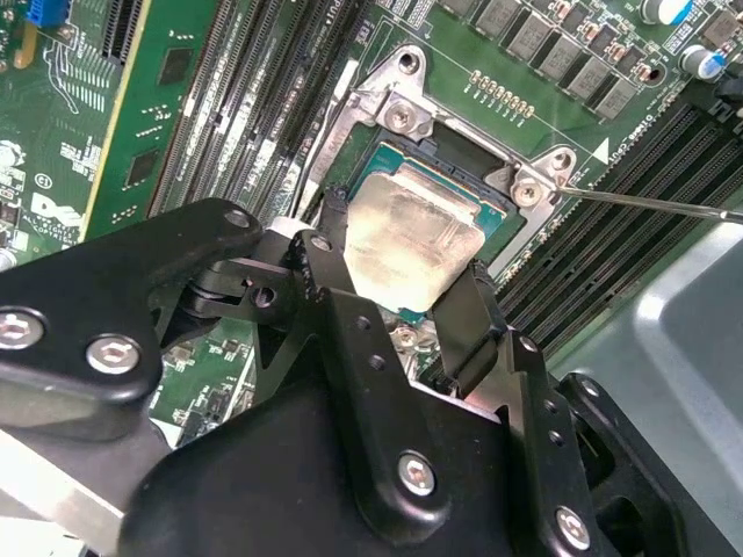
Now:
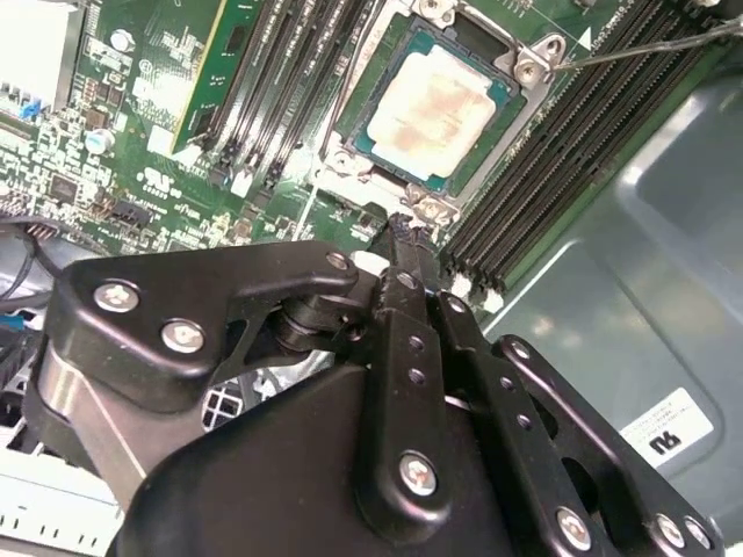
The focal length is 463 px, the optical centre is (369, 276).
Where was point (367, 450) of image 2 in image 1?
on the gripper
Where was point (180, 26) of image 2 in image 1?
[81, 136]
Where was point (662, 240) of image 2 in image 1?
[697, 413]
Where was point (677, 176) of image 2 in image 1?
[715, 322]
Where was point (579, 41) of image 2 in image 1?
[594, 154]
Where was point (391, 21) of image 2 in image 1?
[351, 131]
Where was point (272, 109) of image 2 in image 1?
hidden
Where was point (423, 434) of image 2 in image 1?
on the gripper
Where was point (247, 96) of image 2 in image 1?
hidden
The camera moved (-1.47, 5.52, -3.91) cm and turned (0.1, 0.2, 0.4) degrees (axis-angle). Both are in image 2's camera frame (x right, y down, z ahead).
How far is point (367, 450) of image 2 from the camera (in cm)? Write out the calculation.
Match in image 1: it moves with the camera, so can't triangulate
Depth ≈ 6.5 cm
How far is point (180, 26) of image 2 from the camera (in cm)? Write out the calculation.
Match in image 1: (81, 136)
Lens distortion: small
Without the rotation = (81, 136) rotated by (-0.1, -0.2, -0.4) degrees = (78, 139)
Shift in y = 139 - 26 = 113 px
Pixels from centre = 139 - 276 = -137 px
Depth = (focal length * move down - pixels from centre * move ahead) / shift = (463 * 5.52 - (-137) * (-3.91)) / 113 = (2555.76 - 535.67) / 113 = 2020.09 / 113 = 17.9 cm
